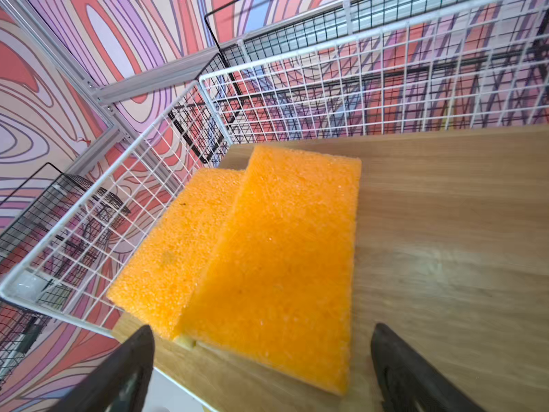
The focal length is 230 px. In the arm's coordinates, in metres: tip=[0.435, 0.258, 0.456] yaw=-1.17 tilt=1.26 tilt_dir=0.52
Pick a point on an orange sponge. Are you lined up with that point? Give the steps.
Orange sponge: at (269, 308)
Spot straight below the gripper: (268, 342)
Error right in the picture ~ 0.001 m
Error up in the picture ~ 0.014 m
Picture right, in the arm's axes = (cos(yaw), sin(yaw)) = (cos(-1.17), sin(-1.17)) = (0.390, -0.921)
Picture up, in the arm's axes = (-sin(yaw), cos(yaw)) = (0.921, 0.390)
Move = error right * picture right + error up * picture up = 0.001 * (0.390, -0.921) + 0.014 * (0.921, 0.390) = (0.013, 0.005) m
Goal = tip + move = (0.435, 0.258) + (0.013, 0.005) = (0.448, 0.263) m
Distance to move = sqrt(0.013**2 + 0.005**2) = 0.014 m
Lined up (within 0.02 m)? 0.014 < 0.02, so yes
